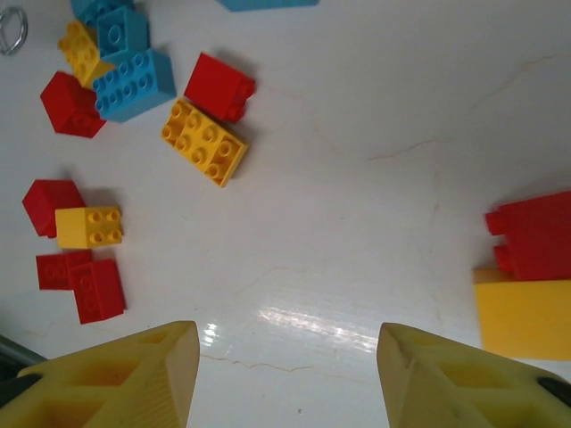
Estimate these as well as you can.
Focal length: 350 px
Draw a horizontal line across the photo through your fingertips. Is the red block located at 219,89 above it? yes
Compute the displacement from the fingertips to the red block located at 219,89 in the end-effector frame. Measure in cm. 4.4 left; 4.3 up; 16.5 forward
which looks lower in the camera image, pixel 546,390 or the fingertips pixel 546,390
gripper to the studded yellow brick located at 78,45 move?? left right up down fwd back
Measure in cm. 16.6 left; 6.8 up; 23.4 forward
